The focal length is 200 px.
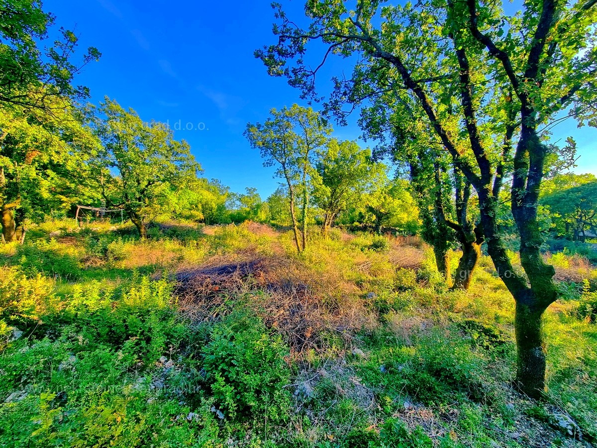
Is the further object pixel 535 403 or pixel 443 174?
pixel 443 174

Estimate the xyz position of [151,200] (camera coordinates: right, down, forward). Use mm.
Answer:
(-8759, -1408, 11750)

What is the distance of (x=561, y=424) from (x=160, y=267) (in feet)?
31.5

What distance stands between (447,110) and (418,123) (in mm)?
981

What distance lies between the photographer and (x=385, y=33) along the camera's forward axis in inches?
161

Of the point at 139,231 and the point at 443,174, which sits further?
the point at 139,231

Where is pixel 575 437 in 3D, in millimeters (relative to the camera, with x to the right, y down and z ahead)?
(3342, 2574, 2381)

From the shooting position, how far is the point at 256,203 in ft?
95.5

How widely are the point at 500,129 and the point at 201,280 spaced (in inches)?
287

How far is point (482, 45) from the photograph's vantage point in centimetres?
306

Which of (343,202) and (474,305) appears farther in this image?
(343,202)

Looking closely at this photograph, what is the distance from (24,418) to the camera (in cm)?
181

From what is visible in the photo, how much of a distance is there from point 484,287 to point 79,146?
18.4 meters

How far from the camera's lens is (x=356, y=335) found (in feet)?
14.9

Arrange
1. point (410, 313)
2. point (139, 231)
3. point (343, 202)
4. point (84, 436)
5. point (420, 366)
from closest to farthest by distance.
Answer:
point (84, 436) → point (420, 366) → point (410, 313) → point (139, 231) → point (343, 202)

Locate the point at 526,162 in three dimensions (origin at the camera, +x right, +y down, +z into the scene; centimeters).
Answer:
(369, -100, 320)

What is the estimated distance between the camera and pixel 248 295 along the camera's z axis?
4910 millimetres

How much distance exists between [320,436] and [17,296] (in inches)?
229

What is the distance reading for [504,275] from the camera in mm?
3359

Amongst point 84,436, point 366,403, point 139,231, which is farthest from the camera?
point 139,231

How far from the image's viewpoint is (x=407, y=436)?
2.26 meters

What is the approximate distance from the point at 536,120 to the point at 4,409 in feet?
23.6

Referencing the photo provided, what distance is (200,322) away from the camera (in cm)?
426
